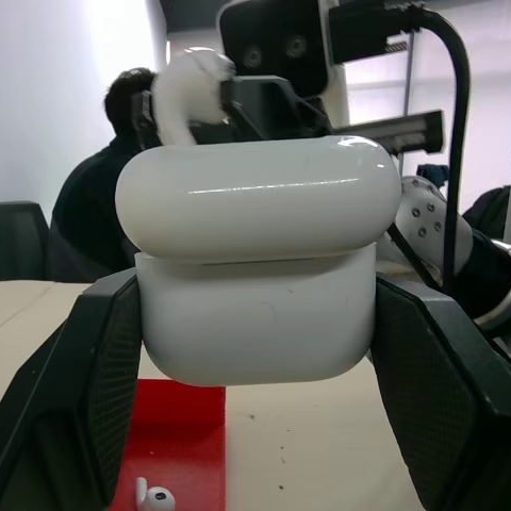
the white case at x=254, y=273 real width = 5 centimetres.
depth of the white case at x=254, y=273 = 8 centimetres.
